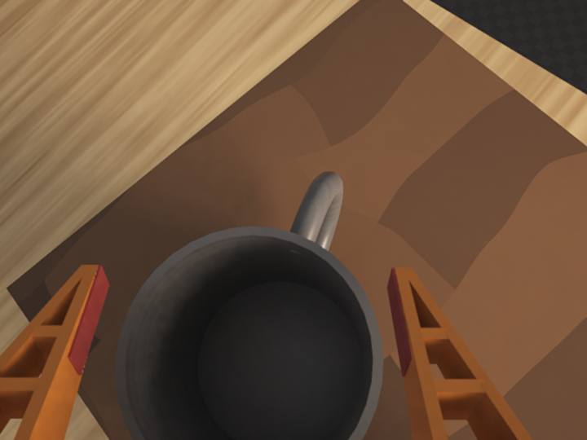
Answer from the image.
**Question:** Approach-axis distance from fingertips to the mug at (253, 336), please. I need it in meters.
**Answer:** 0.035

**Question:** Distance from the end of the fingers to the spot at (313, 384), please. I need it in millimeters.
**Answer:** 101

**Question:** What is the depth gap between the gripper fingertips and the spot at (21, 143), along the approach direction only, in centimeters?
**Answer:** 13.8

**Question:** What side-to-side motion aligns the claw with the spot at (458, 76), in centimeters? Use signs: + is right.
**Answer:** 10.3

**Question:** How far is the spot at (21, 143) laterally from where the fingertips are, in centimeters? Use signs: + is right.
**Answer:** -13.9

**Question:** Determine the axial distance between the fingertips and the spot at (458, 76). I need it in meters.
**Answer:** 0.153

